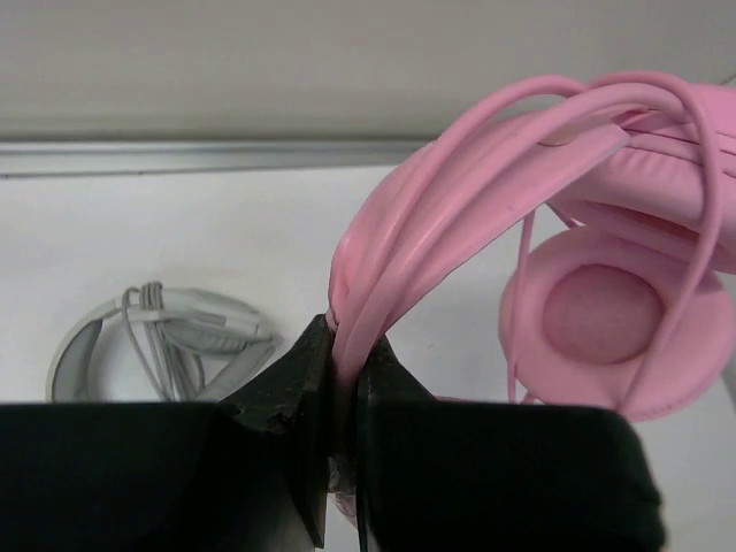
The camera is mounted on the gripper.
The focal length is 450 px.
i need the depth for pixel (130, 128)
Measure in mm.
529 millimeters.
Hey, which is nearer the camera, pixel (28, 521) or pixel (706, 493)?
Pixel (28, 521).
Quick one: pixel (681, 205) or pixel (324, 147), which is farther out from the camera?
Pixel (324, 147).
Compute the depth of pixel (248, 17) in camera coordinates. Measure in mm.
408 millimeters.
what depth is pixel (718, 116) at
Measure in mm.
129 millimeters.
how far is pixel (718, 116) from pixel (248, 17) in real life
Measure in mm.
398 millimeters.
